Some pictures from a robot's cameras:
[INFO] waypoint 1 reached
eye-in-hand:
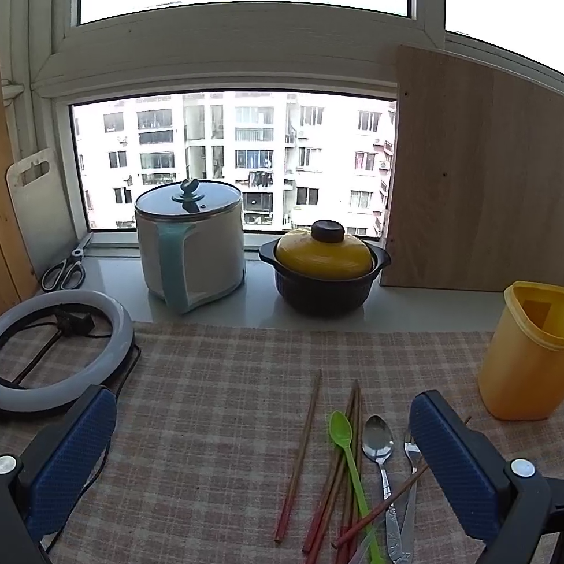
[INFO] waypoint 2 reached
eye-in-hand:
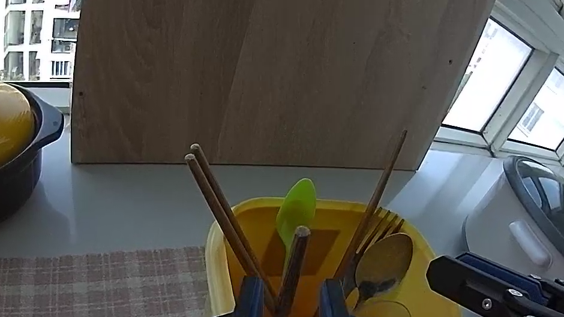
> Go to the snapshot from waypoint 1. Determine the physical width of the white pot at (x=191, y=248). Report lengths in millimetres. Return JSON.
{"result_mm": 160}
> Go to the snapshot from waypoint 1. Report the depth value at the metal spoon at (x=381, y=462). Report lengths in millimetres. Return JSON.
{"result_mm": 312}
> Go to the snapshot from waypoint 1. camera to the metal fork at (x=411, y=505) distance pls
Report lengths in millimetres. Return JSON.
{"result_mm": 269}
